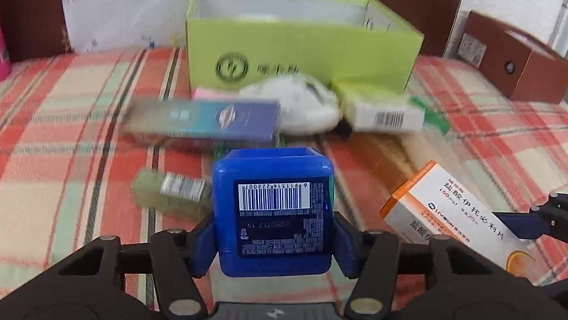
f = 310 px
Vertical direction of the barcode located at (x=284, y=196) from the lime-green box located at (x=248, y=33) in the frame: down
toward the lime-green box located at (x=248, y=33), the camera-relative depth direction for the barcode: farther
